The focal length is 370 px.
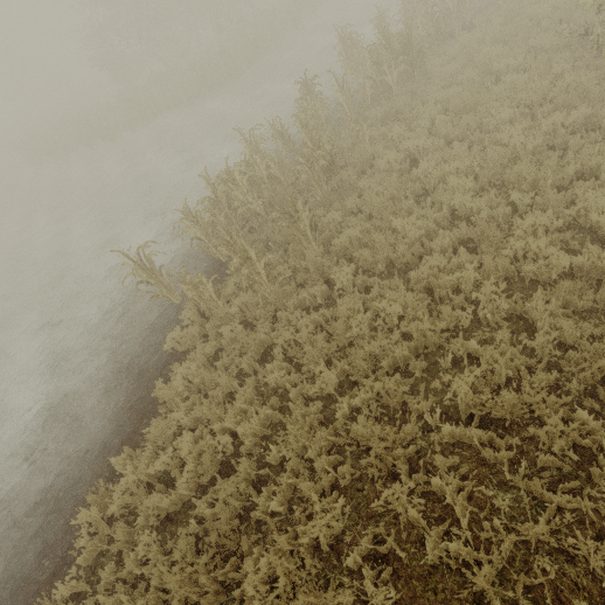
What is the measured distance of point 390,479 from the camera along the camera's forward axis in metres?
4.99

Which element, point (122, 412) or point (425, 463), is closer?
point (425, 463)

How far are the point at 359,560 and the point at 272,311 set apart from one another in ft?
13.6

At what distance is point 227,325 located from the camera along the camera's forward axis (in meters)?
7.83

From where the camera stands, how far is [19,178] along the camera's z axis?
98.3ft

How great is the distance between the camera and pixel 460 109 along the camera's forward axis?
8776 millimetres

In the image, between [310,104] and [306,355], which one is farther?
[310,104]

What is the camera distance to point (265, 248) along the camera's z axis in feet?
30.2

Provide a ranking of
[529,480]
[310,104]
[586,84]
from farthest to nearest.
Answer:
[310,104] > [586,84] > [529,480]

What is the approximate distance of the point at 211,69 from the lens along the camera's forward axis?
831 inches

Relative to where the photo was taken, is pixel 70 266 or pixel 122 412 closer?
pixel 122 412

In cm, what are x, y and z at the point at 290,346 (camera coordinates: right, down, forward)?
(-22, 73, 648)

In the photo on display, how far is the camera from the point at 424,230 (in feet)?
23.4

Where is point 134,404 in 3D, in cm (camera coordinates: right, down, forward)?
(-344, 207, 771)

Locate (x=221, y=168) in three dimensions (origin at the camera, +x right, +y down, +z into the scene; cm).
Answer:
(-310, -512, 1380)

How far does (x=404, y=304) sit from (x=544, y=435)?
2.56 metres

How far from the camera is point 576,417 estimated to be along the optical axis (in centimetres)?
443

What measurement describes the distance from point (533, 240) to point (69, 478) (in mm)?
9043

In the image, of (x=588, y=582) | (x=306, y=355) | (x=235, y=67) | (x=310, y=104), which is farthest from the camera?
(x=235, y=67)

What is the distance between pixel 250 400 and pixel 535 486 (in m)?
4.05

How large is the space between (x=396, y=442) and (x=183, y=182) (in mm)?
13033

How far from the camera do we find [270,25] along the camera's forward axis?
2242cm
